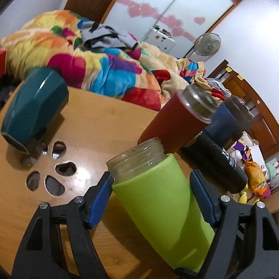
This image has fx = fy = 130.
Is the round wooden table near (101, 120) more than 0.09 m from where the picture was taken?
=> yes
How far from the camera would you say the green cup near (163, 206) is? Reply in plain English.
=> The distance between the lens and the green cup near (163, 206) is 0.089 m.
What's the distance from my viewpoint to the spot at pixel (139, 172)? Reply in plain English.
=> The spot at pixel (139, 172) has a depth from the camera of 0.100 m.
